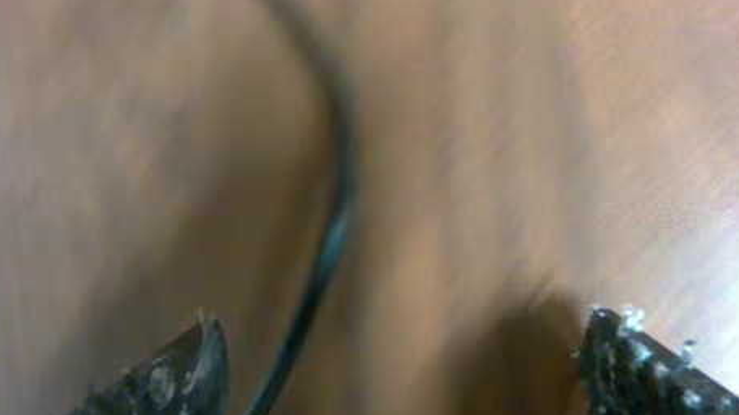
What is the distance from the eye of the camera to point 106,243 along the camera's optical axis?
14.9 centimetres

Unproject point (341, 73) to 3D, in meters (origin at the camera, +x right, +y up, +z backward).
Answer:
(-0.007, 0.033, -0.129)

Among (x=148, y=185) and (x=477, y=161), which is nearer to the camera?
(x=477, y=161)

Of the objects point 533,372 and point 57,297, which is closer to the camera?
point 533,372

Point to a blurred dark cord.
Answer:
(344, 180)

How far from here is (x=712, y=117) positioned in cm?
9.8

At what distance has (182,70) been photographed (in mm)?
148

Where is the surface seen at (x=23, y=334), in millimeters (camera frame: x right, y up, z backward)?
(-98, -36, -156)

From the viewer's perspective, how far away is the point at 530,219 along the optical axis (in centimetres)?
10.8

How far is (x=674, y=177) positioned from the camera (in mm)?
99

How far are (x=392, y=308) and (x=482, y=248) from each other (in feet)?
0.077

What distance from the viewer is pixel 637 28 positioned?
10.5cm

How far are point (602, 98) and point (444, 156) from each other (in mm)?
35

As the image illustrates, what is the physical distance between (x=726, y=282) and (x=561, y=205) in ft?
0.106

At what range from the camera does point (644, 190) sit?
0.101 metres

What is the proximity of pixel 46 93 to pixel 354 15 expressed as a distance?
0.105m

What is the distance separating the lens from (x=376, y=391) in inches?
4.53

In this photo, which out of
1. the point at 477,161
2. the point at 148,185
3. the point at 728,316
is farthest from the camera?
the point at 148,185
